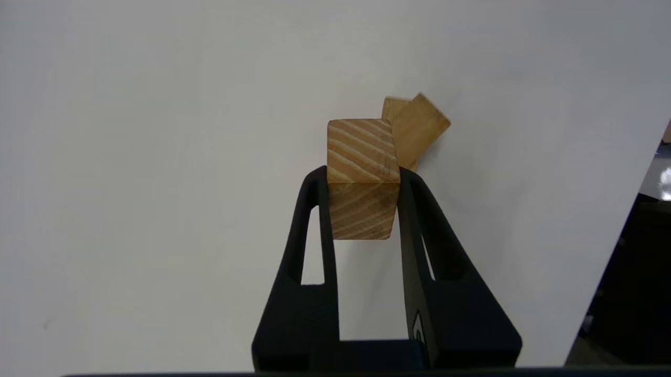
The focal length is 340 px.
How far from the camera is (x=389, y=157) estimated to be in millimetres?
120

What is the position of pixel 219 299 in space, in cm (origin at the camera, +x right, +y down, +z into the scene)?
(-10.2, 9.0, 28.4)

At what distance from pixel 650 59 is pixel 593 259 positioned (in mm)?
153

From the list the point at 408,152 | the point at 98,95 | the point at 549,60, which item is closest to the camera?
the point at 408,152

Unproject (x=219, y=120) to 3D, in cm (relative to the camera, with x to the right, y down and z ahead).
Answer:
(-9.9, -5.9, 27.6)

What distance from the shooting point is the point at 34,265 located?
298 mm

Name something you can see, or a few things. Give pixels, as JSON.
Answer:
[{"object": "triangular block", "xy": [362, 178]}]

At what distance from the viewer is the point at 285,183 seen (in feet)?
0.898

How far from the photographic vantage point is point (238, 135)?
27.5 centimetres

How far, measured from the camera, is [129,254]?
0.289 meters

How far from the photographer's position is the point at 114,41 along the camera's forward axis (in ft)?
0.921

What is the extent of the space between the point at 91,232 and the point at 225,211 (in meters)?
0.124

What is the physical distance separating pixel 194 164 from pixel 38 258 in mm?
170

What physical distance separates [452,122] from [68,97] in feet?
1.054

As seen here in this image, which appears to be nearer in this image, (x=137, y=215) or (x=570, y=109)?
(x=570, y=109)

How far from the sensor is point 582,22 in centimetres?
24.9

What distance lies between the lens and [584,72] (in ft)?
0.823

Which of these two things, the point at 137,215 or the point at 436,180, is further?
the point at 137,215
